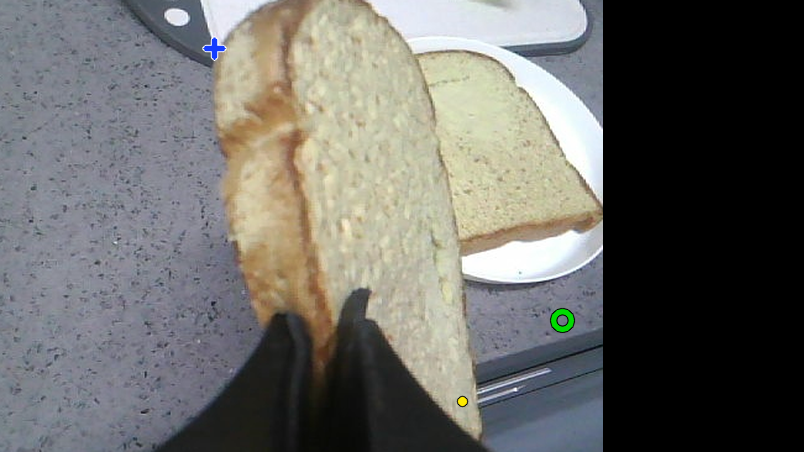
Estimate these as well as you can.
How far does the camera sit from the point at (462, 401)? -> 0.168 m
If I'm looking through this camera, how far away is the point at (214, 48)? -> 0.384 m
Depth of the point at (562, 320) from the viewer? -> 0.337 m
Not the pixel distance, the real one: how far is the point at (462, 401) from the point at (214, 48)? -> 0.286 m
